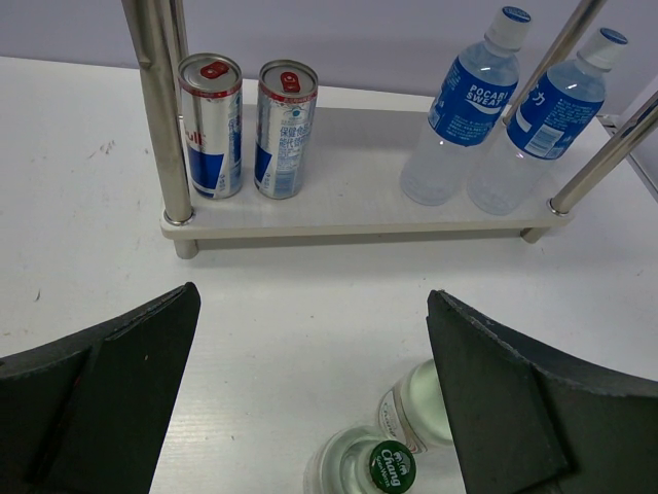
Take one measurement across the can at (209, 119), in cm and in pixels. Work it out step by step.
Real size: about 13.8 cm
Edges: (209, 54), (209, 198)
Apparent size = 198 - 54 = 144 px
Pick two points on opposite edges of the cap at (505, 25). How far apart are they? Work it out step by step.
Real size: about 3.0 cm
Edges: (493, 19), (525, 35)
Apparent size = sqrt((525 - 493)^2 + (35 - 19)^2) = 36 px
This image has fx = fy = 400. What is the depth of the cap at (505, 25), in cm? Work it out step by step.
Depth = focal length * real size / apparent size = 400 * 3.0 / 36 = 33.3 cm
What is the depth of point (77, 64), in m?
0.59
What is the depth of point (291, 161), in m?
0.39
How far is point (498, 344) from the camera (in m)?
0.09
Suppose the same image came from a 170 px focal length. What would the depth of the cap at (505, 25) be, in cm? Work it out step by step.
Depth = focal length * real size / apparent size = 170 * 3.0 / 36 = 14.2 cm
